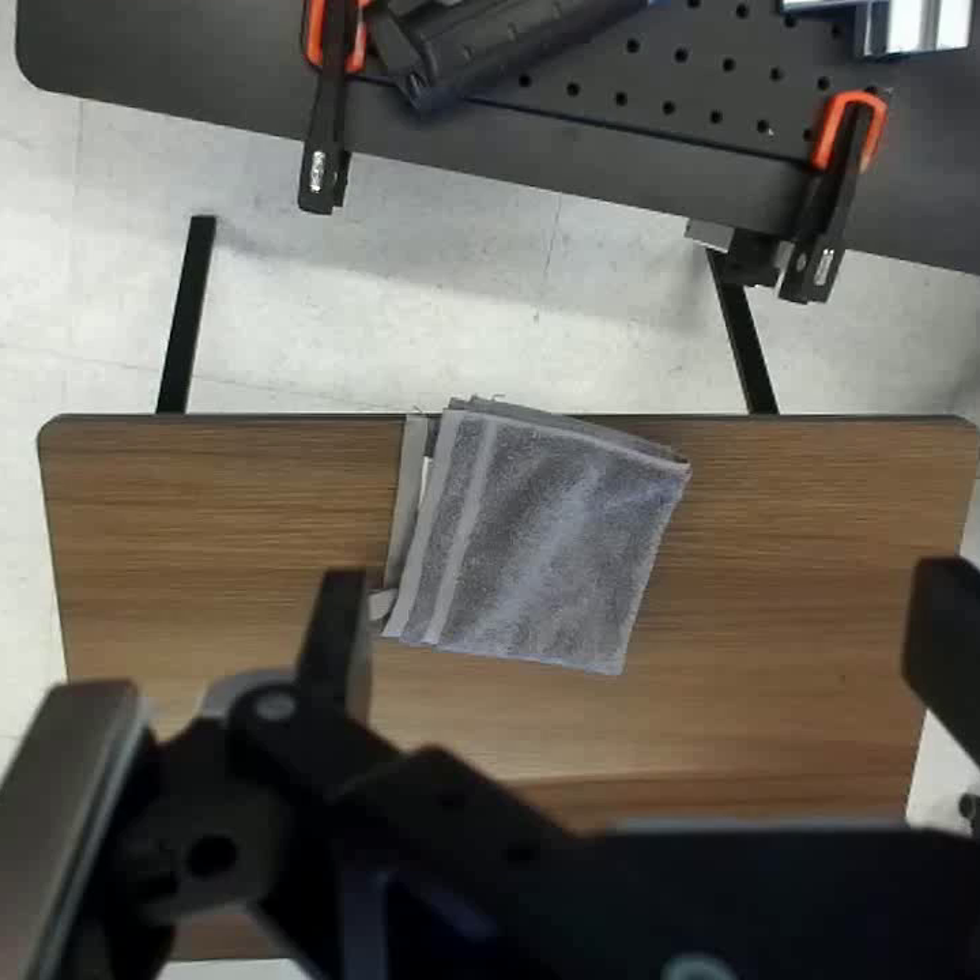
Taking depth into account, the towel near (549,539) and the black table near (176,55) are 36.5 centimeters apart.
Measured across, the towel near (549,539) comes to 17.4 centimeters.
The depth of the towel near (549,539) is 65.8 centimeters.
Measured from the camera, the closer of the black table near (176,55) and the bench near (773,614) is the black table.
